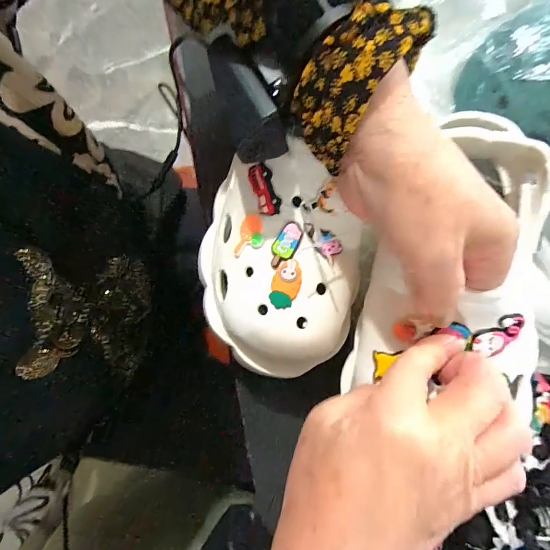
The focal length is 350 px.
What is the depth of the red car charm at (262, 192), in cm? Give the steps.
Opposite edges: (256, 164), (273, 215)
True span ≈ 3.5 cm
Span in the image = √((273 − 256)² + (215 − 164)²) = 54 px
Distance = focal length × true span / span in the image = 350 × 3.5 / 54 = 22.7 cm
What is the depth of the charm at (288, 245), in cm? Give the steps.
Opposite edges: (298, 224), (272, 266)
True span ≈ 3.2 cm
Span in the image = √((298 − 272)² + (266 − 224)²) = 49 px
Distance = focal length × true span / span in the image = 350 × 3.2 / 49 = 22.9 cm
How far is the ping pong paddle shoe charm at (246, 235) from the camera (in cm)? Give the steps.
Opposite edges: (249, 214), (237, 256)
True span ≈ 2.9 cm
Span in the image = √((249 − 237)² + (256 − 214)²) = 44 px
Distance = focal length × true span / span in the image = 350 × 2.9 / 44 = 23.1 cm
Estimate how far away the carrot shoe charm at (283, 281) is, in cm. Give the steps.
Opposite edges: (292, 259), (279, 309)
True span ≈ 3.2 cm
Span in the image = √((292 − 279)² + (309 − 259)²) = 52 px
Distance = focal length × true span / span in the image = 350 × 3.2 / 52 = 21.5 cm
